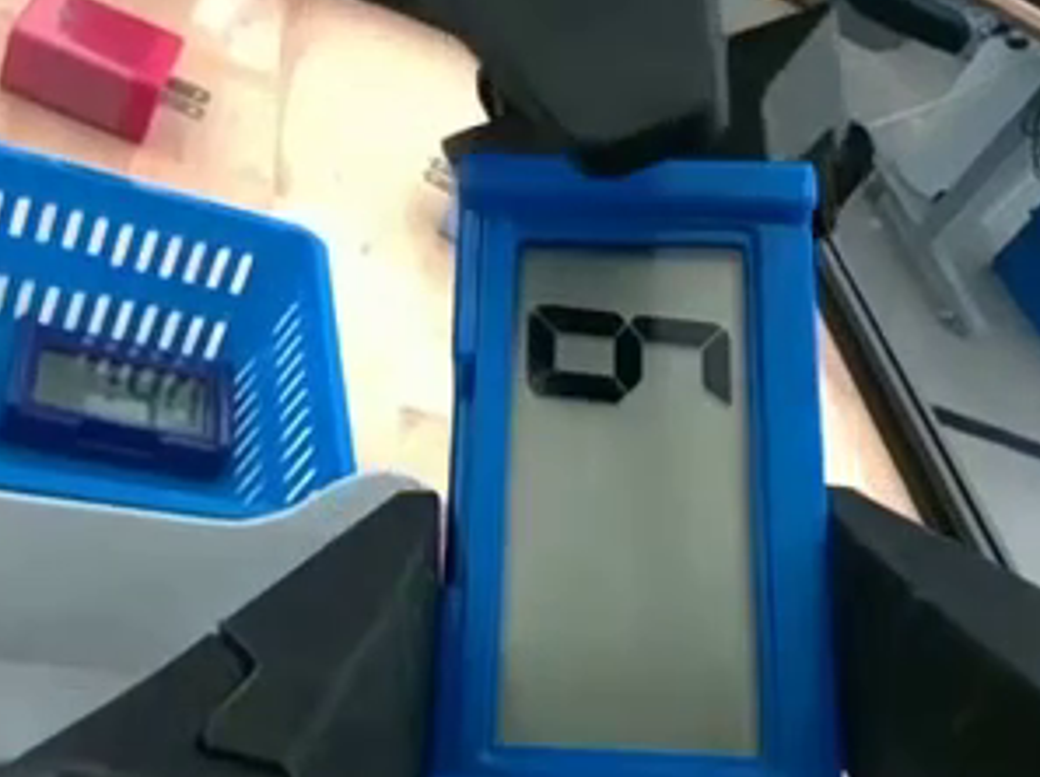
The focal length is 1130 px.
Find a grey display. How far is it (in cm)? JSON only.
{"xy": [628, 547], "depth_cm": 9.4}
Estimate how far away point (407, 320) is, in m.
0.417
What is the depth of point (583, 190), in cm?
10.2
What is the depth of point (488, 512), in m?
0.096
